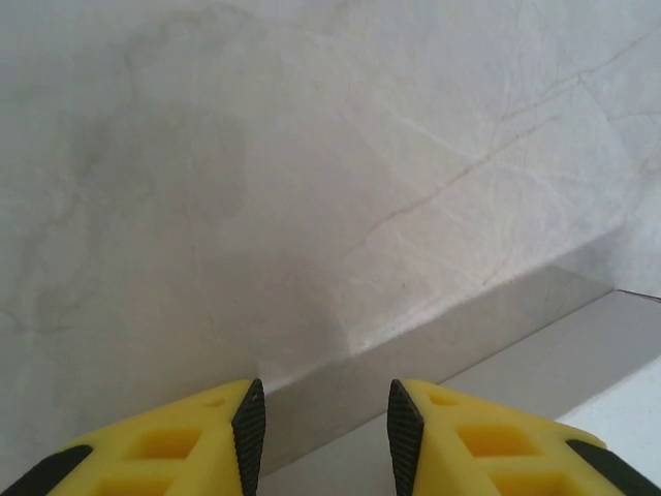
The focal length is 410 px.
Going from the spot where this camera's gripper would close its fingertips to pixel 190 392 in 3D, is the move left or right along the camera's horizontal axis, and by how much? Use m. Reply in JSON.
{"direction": "left", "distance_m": 0.031}

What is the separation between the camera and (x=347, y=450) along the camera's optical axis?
0.10 m

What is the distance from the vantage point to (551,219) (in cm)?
11.7

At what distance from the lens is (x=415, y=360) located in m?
0.11

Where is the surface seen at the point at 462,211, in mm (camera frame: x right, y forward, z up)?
(36, 106, 10)

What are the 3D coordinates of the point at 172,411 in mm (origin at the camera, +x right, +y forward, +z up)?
(-28, 75, -30)

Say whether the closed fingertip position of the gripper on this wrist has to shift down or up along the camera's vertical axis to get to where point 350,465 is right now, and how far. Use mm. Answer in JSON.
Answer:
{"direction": "down", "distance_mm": 18}

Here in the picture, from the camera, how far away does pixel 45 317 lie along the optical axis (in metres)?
0.08

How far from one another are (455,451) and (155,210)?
6.8cm

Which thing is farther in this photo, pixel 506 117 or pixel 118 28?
pixel 506 117

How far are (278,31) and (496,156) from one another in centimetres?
6.3

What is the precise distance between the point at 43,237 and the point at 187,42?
0.04 metres

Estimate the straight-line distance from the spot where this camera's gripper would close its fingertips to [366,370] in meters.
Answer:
0.02

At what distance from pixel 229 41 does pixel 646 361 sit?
0.14m

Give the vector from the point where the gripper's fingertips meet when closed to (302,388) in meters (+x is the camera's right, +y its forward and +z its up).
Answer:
(-0.006, 0.006, 0.001)

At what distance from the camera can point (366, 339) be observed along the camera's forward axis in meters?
0.10

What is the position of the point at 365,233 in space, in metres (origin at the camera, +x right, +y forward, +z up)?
(0.010, 0.097, 0.004)

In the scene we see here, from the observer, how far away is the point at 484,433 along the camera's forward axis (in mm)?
70

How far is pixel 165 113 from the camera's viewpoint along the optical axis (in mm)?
77

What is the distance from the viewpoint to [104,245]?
3.06 inches

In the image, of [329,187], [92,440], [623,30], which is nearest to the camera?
[92,440]

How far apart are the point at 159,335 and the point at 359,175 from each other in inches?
2.21

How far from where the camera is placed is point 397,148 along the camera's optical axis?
0.10 meters

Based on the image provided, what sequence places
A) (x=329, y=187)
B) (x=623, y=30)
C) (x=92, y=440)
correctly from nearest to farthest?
(x=92, y=440) → (x=329, y=187) → (x=623, y=30)

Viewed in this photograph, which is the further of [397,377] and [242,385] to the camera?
[397,377]
